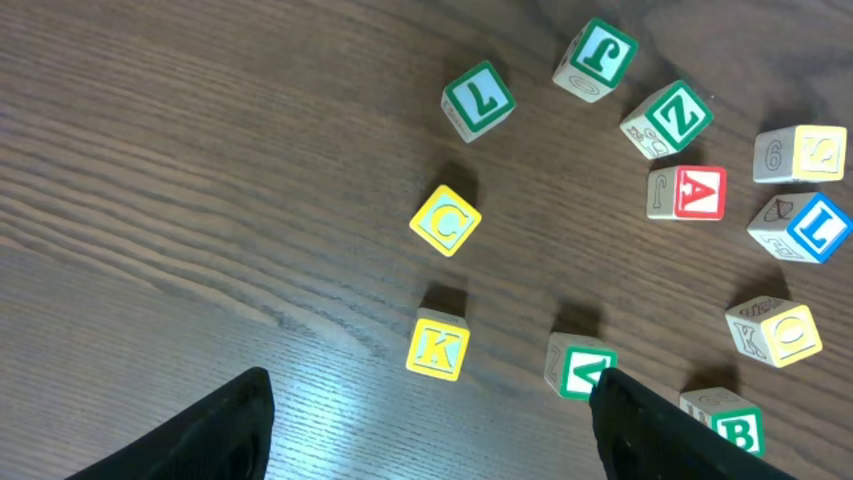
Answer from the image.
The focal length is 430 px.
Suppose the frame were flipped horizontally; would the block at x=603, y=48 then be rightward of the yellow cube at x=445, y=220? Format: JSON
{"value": "no"}
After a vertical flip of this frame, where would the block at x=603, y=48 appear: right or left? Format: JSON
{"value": "right"}
